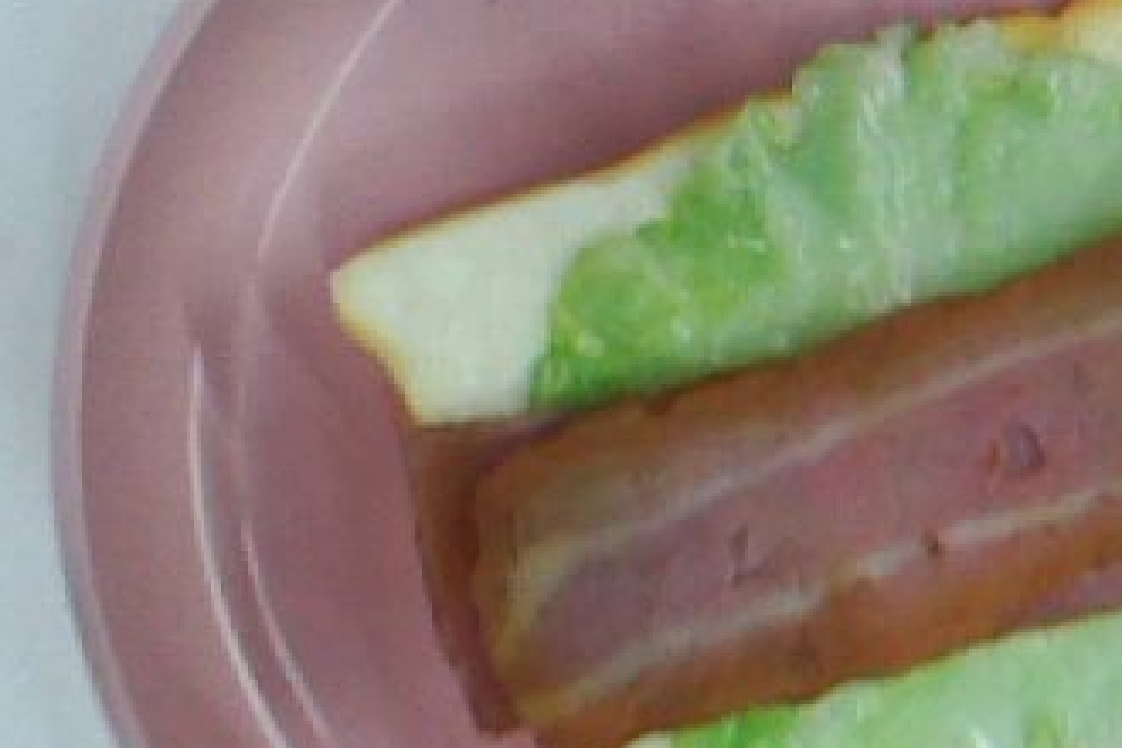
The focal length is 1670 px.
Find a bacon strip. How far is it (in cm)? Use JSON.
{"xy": [844, 511], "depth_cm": 21.8}
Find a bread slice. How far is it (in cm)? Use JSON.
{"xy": [443, 300], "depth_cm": 21.4}
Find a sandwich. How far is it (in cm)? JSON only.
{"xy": [919, 453], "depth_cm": 22.0}
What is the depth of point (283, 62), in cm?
22.1
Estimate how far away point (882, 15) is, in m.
0.246
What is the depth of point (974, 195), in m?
0.227
